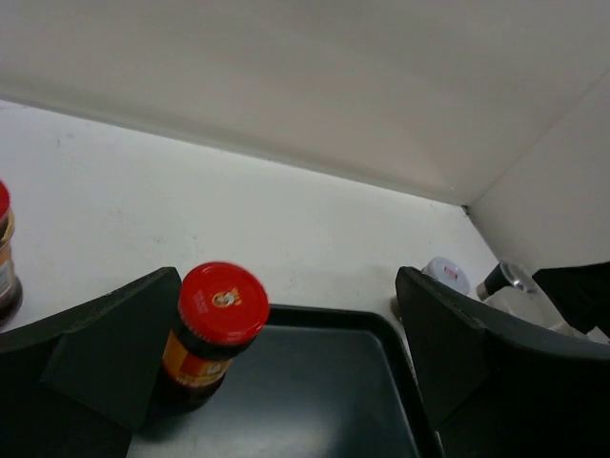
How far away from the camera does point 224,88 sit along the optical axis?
567mm

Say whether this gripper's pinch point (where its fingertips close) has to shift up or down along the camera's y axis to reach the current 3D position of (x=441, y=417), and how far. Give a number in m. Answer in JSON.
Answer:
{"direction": "down", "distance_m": 0.035}

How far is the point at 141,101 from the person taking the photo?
0.558 m

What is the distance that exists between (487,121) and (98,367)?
2.619 ft

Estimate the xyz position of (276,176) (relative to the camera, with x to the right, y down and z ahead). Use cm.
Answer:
(-3.6, -9.7, 63.2)

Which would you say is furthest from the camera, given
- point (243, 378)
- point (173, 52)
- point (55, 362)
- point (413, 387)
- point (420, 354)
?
point (173, 52)

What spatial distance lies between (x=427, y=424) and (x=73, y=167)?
0.517 meters

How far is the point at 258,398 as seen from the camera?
0.365 m

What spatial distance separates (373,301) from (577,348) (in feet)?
1.544

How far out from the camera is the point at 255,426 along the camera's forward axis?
1.135 feet

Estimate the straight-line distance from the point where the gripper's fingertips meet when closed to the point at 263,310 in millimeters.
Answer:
130

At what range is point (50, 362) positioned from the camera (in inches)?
2.94

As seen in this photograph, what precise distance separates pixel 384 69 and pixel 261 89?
0.201m

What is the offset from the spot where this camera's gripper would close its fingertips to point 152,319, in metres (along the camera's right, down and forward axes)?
(-0.044, 0.012, -0.025)

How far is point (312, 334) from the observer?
443 mm

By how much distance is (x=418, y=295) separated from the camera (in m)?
0.122

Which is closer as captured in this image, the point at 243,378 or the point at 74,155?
the point at 243,378

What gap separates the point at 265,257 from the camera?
49.6 centimetres

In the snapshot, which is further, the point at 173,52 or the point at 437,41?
the point at 437,41

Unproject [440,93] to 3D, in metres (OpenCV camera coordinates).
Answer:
(0.252, -0.247, 0.651)

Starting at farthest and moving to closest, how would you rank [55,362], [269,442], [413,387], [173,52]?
[173,52], [413,387], [269,442], [55,362]

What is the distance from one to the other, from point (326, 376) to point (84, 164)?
39.6cm

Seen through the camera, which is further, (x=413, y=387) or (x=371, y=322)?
(x=371, y=322)

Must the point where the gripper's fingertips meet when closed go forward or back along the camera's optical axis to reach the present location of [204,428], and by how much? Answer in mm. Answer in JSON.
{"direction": "forward", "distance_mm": 176}

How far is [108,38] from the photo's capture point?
0.485 metres

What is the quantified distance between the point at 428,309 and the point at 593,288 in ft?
0.928

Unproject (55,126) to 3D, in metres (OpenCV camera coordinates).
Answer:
(-0.325, -0.144, 0.493)
